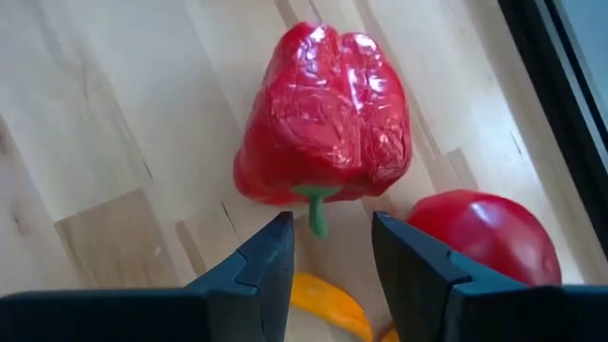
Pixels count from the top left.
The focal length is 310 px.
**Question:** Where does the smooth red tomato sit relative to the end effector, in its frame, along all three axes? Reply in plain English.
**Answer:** Move the gripper 2 in to the right, 0 in down and 0 in forward.

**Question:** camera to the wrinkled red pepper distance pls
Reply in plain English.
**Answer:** 4 in, roughly.

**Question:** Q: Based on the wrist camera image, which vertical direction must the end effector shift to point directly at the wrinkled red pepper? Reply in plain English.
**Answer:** Shift up, then it points at the wrinkled red pepper.

